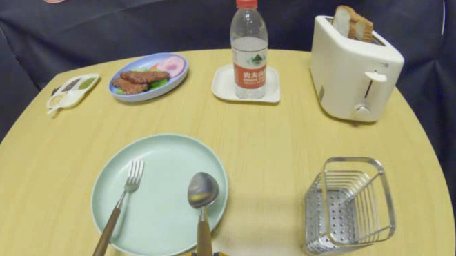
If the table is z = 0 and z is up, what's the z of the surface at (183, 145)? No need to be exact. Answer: 2 cm.
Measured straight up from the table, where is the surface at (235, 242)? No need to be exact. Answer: 0 cm.
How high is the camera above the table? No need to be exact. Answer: 29 cm.
